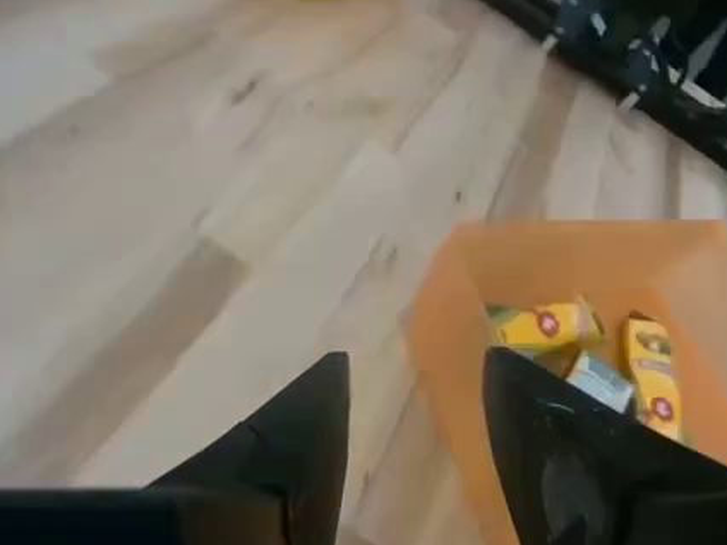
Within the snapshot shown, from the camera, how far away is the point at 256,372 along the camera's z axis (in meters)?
0.254

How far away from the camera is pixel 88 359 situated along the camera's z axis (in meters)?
0.227

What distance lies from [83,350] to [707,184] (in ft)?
1.962

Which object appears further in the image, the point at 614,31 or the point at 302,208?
the point at 614,31

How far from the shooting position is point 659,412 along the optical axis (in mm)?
319

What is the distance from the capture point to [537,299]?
34.8 centimetres

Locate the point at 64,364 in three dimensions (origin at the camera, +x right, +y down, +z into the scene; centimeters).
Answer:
(-12.0, 3.7, 22.3)

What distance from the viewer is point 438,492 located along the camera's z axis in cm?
25.5

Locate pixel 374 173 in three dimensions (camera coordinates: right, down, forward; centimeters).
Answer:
(0.7, -6.5, 36.6)

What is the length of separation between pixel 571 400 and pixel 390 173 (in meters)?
0.303

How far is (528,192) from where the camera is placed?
1.400 ft

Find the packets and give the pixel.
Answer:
(602,383)

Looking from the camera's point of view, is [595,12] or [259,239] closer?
[259,239]

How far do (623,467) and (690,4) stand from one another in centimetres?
63.4

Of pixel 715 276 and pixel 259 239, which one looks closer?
pixel 259 239

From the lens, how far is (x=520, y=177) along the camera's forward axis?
43.5cm

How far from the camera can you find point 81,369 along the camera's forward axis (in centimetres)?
22.4

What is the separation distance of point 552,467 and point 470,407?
0.194 metres
